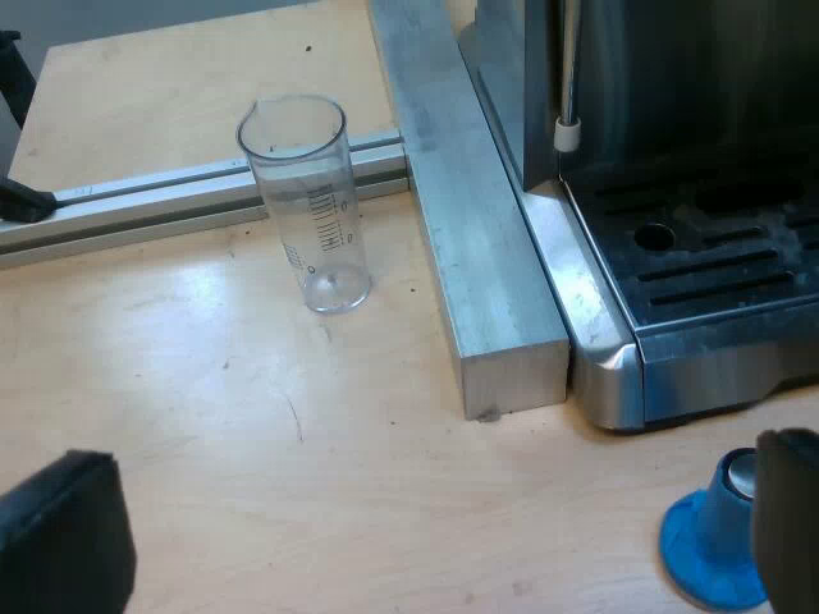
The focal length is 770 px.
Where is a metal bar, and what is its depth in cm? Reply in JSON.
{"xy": [486, 256], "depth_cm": 39.2}
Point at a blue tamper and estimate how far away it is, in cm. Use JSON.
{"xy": [704, 553], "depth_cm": 31.6}
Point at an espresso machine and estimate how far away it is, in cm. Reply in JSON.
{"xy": [717, 282], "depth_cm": 35.7}
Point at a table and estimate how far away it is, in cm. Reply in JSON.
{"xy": [256, 448], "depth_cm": 39.3}
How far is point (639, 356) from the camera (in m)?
0.340
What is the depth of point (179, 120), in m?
0.592
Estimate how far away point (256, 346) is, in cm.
43.8
